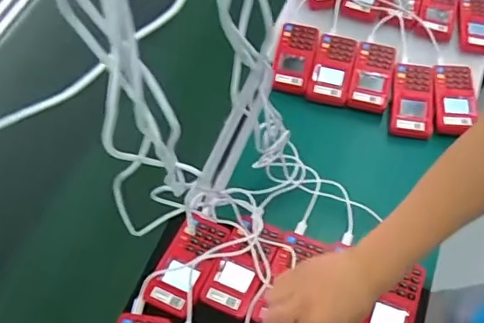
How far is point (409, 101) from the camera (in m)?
0.757
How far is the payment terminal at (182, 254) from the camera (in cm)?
61.6
